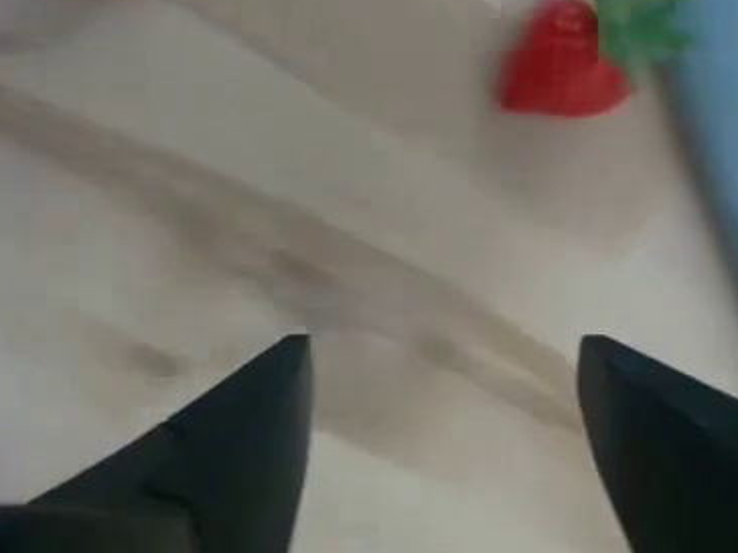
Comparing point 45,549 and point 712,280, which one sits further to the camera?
point 712,280

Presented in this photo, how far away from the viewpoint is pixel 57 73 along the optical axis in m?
0.18

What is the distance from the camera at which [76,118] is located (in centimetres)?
18.7

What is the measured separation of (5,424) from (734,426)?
0.20 m

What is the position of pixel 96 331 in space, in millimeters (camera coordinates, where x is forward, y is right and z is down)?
(201, -81, 16)

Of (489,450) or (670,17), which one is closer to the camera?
(670,17)

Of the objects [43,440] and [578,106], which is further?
[43,440]

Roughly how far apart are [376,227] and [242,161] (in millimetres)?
43

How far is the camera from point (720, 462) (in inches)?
2.70

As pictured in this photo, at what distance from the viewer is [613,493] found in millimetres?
95

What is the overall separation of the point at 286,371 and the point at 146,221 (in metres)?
0.12

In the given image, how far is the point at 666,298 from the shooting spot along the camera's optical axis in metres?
0.20

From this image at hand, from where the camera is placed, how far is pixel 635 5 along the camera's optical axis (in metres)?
0.18

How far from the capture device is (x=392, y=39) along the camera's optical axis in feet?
0.59

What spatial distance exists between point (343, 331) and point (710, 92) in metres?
0.13

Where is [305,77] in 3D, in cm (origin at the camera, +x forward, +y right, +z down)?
(18.4, -1.8, -5.6)

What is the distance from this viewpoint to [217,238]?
194mm

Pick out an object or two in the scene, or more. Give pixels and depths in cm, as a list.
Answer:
- strawberry (576,51): 17.6 cm
